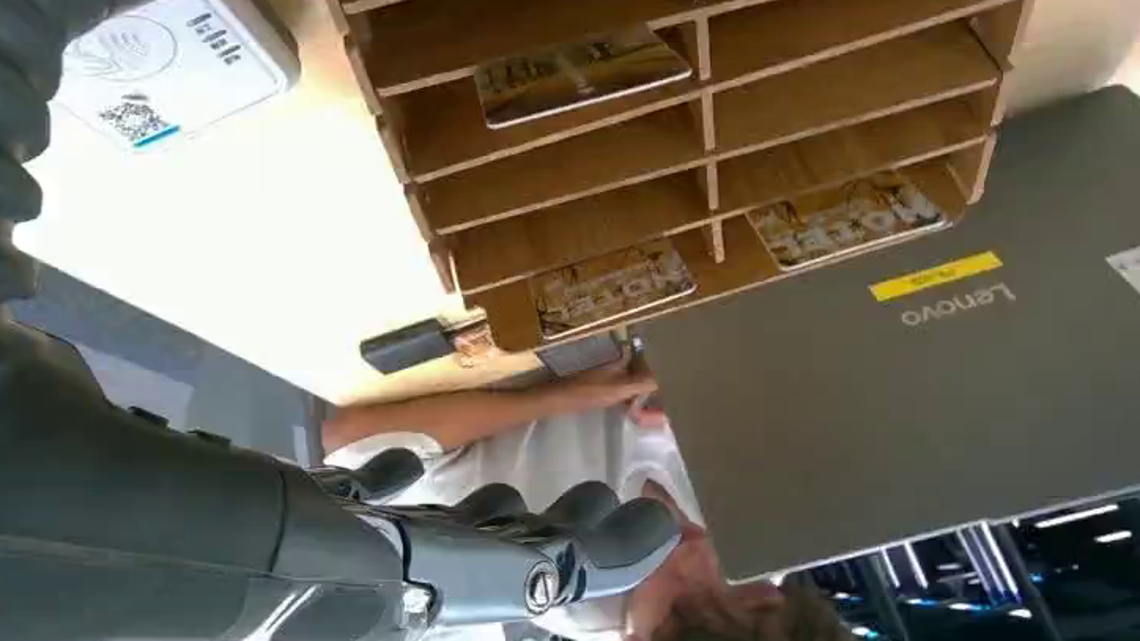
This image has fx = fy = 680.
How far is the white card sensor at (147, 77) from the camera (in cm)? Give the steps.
Physical size ~ 8.5 cm
Edge pixels: (71, 112), (270, 22)
Size in the image = sqrt((270 - 71)**2 + (112 - 22)**2) = 218 px
Distance = focal length * physical size / size in the image = 680 * 8.5 / 218 = 26.5 cm
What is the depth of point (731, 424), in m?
0.39
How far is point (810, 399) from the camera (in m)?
0.39
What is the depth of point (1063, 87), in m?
0.44
